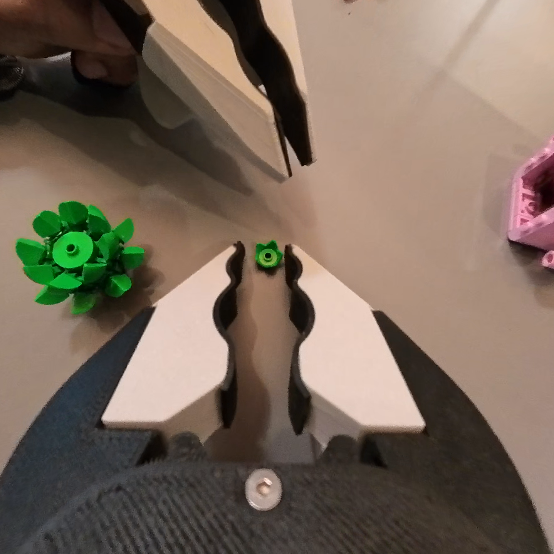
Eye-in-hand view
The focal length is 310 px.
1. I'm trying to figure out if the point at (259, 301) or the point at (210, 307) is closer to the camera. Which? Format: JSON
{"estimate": "point at (210, 307)"}
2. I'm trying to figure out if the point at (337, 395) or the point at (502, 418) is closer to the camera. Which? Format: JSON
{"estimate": "point at (337, 395)"}
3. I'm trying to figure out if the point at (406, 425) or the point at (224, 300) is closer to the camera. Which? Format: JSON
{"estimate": "point at (406, 425)"}
